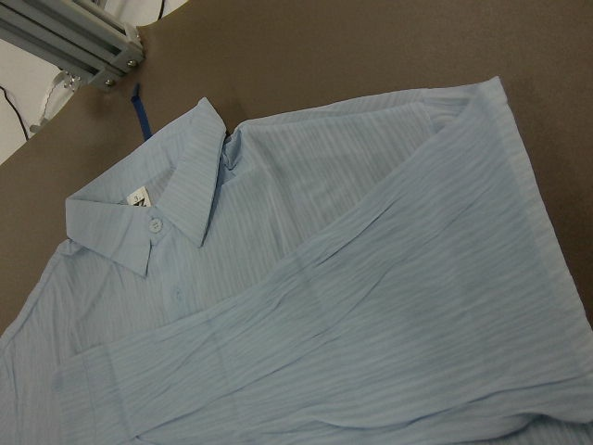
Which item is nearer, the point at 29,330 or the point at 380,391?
the point at 380,391

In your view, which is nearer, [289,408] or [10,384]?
[289,408]

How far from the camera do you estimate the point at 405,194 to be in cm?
28.5

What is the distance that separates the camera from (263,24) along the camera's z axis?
0.367 meters

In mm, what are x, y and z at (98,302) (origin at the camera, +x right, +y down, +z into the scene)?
(-190, 78, 408)

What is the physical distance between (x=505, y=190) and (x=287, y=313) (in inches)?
6.53

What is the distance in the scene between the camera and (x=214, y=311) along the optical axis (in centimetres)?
34.2

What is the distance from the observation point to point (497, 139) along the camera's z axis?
25.3cm

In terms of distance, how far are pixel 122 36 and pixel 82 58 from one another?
0.141ft

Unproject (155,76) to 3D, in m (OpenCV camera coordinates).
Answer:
(-0.139, -0.141, 0.417)

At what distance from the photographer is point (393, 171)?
0.958 feet

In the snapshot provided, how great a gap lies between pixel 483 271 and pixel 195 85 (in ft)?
0.950

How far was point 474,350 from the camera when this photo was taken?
250mm

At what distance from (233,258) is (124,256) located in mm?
122

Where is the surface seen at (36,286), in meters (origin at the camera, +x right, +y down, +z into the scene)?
(-0.279, 0.070, 0.457)

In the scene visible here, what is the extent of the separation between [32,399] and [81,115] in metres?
0.298

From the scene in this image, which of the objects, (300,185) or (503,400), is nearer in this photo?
(503,400)

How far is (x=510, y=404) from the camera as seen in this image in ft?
0.771

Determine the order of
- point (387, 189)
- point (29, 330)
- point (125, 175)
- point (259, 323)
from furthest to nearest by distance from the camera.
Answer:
1. point (29, 330)
2. point (125, 175)
3. point (259, 323)
4. point (387, 189)

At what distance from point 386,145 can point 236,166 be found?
0.413 feet

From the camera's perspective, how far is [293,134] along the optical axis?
33.4 cm

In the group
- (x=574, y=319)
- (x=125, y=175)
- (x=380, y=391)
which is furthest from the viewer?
(x=125, y=175)

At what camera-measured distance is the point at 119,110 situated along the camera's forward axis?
0.435 m
